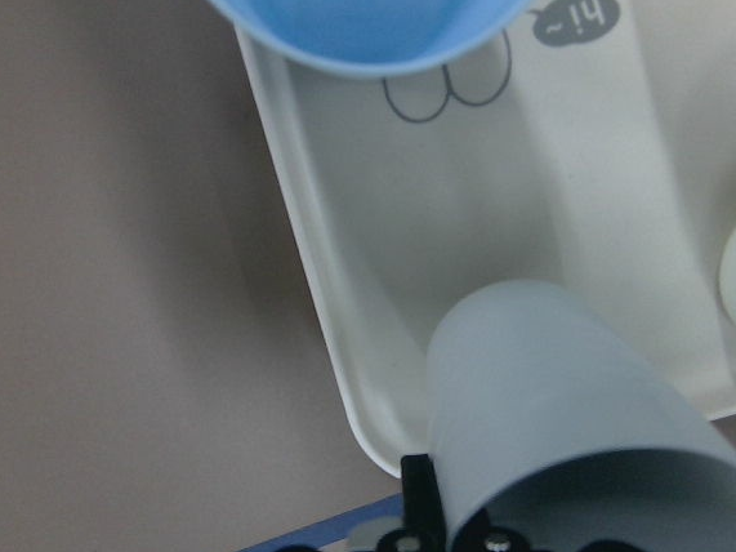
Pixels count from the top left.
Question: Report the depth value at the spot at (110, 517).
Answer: About 21.1 centimetres from the camera.

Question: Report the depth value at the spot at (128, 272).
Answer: About 19.6 centimetres from the camera.

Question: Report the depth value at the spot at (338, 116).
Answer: About 18.9 centimetres from the camera.

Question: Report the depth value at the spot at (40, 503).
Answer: About 20.9 centimetres from the camera.

